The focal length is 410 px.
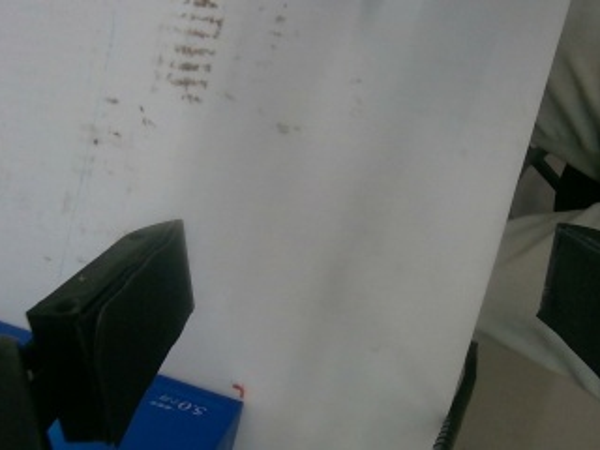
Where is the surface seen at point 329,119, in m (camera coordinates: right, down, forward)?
(0.020, -0.073, 0.280)

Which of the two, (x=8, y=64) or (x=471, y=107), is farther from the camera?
(x=8, y=64)

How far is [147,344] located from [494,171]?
0.25m

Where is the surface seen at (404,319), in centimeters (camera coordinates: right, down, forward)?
(7.2, 6.5, 27.7)

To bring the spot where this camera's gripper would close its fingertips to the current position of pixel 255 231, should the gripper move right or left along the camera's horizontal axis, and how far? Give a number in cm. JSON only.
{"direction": "left", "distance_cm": 4.8}

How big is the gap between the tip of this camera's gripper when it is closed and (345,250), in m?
0.17

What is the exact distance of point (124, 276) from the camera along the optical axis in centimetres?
7.5

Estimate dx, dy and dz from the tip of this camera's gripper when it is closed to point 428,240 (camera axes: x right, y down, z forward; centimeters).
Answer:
(7.1, 0.3, 16.1)

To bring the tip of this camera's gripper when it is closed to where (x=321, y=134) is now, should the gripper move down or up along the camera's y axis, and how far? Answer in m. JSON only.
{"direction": "up", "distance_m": 0.070}

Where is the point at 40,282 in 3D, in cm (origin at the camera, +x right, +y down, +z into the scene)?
(-19.3, 4.3, 31.4)

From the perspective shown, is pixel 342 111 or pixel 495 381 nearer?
pixel 342 111

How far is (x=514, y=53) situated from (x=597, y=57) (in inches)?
7.21

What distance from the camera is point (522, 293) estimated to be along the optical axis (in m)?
0.39

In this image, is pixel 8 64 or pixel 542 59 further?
pixel 8 64

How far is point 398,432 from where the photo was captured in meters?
0.28

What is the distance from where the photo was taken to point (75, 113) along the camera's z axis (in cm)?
30.6

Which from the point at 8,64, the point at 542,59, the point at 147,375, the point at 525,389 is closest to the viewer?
the point at 147,375

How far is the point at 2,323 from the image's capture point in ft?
1.04

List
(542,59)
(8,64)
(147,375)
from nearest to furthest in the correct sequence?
(147,375), (542,59), (8,64)

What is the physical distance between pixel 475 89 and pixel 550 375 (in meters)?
0.92

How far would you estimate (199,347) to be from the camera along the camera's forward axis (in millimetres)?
298

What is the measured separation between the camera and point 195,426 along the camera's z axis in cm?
26.6

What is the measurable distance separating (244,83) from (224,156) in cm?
5.3

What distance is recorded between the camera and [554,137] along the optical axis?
0.43 meters

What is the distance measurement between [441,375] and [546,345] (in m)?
0.19

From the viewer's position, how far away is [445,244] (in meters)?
0.27

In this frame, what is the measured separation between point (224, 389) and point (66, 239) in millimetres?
160
